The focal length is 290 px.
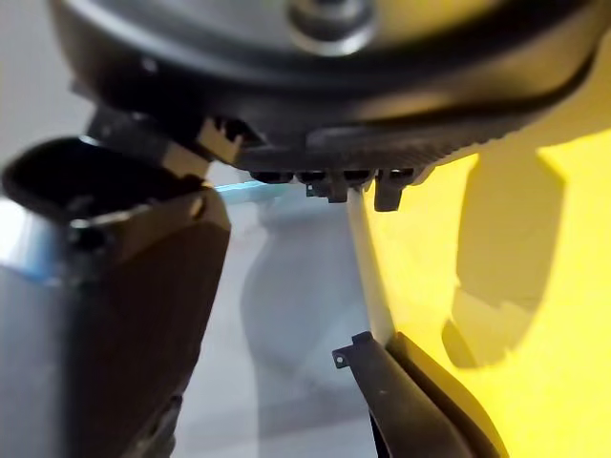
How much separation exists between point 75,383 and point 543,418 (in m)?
0.12

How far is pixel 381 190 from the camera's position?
11.2cm

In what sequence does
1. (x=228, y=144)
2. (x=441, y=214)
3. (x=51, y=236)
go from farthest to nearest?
(x=441, y=214) → (x=228, y=144) → (x=51, y=236)

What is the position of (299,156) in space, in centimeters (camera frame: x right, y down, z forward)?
(-0.3, -1.9, 7.1)

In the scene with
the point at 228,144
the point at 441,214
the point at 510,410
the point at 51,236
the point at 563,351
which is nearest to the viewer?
the point at 51,236

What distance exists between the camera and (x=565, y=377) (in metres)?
0.08

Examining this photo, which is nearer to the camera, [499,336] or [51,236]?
[51,236]

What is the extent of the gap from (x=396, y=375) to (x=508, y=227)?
0.350 feet

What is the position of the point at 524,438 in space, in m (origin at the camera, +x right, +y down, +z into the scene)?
(0.075, 0.071, 0.100)

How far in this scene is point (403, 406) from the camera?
14.0cm

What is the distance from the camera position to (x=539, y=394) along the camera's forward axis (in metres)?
0.09

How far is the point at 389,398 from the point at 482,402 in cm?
4.4

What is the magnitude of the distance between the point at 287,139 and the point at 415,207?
0.12 meters

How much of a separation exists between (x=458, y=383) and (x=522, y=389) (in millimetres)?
37

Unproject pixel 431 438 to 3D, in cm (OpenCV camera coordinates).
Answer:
(4.9, 8.3, 11.8)

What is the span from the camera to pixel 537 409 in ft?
0.31

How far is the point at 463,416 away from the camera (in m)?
0.12

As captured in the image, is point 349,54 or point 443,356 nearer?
point 349,54

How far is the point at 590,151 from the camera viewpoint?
71mm

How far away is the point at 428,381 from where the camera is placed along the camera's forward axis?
15.4 cm

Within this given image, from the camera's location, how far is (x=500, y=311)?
4.22 inches

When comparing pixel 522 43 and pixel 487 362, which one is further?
pixel 487 362
